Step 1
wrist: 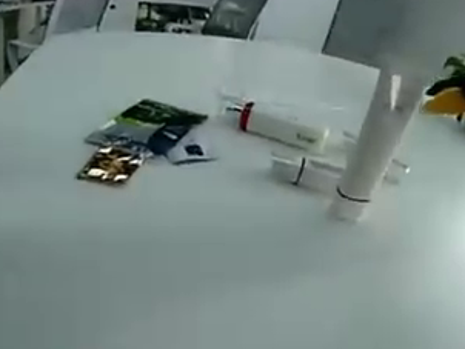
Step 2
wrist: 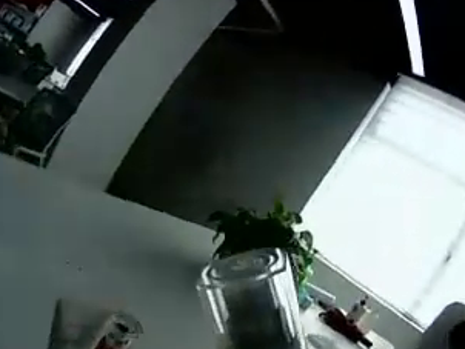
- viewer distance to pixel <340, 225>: 251 centimetres
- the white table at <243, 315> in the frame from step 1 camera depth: 23 centimetres
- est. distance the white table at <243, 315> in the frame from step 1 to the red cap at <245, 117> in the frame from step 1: 31 centimetres
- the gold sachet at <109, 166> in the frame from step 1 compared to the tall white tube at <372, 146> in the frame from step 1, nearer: The tall white tube
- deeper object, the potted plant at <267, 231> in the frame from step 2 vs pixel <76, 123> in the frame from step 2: Pixel <76, 123> in the frame from step 2
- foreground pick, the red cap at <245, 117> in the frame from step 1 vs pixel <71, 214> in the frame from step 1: Pixel <71, 214> in the frame from step 1
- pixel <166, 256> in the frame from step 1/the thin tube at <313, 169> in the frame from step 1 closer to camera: Pixel <166, 256> in the frame from step 1
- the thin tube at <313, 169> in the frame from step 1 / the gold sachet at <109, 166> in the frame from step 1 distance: 24 centimetres
